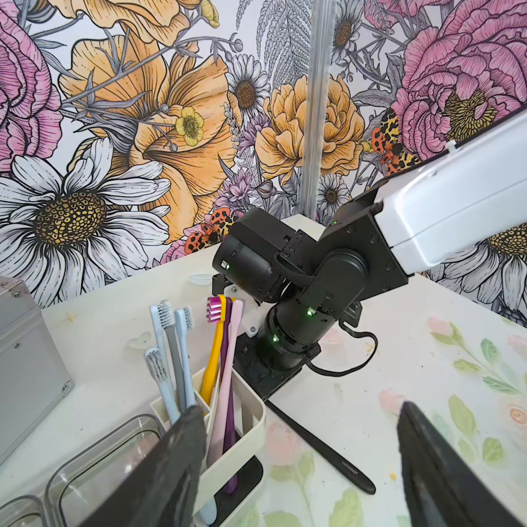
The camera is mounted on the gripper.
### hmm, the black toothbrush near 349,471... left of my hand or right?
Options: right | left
right

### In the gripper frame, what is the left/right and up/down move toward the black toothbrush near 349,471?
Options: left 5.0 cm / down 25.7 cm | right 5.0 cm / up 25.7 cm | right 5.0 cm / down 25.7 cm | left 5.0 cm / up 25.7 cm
right 5.0 cm / down 25.7 cm

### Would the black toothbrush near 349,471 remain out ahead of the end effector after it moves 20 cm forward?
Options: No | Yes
No

